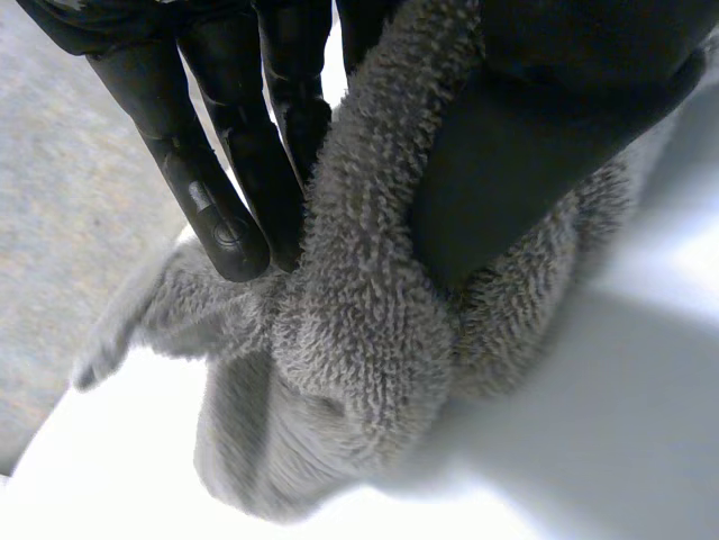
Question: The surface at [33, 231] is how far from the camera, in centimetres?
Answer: 58.3

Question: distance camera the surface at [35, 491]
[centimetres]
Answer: 46.7

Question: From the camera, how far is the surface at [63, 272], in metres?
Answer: 0.609

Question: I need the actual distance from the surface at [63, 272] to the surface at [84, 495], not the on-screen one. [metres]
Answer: 0.365

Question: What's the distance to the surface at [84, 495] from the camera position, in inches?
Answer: 14.0

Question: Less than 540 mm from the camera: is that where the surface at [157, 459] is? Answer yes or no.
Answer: Yes.

